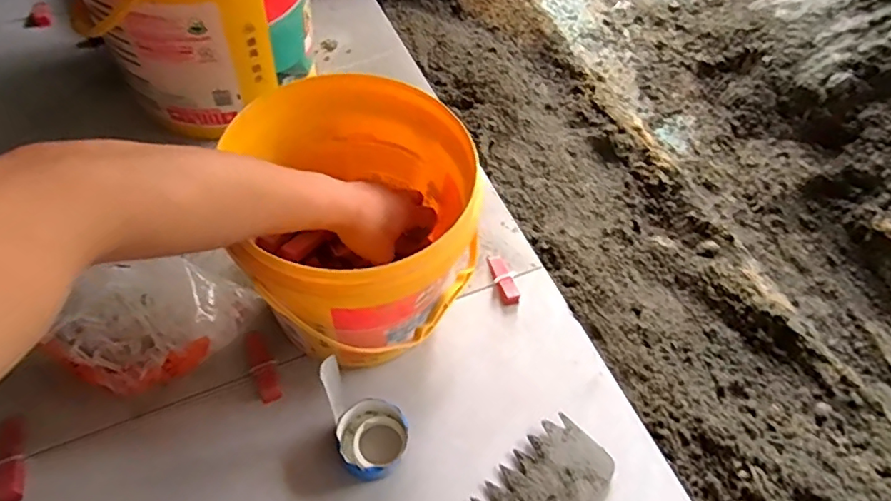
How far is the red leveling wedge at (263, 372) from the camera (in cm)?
63.5
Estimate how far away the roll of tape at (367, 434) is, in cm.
58.9
